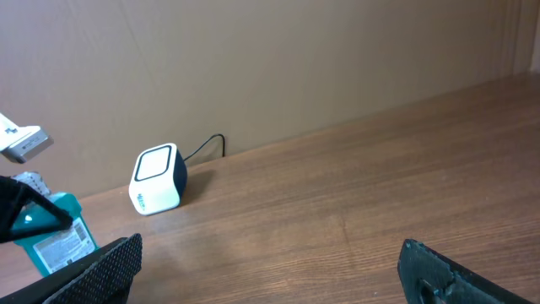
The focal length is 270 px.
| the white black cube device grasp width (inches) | 4.3 |
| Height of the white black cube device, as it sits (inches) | 3.4 |
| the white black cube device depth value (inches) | 19.5 |
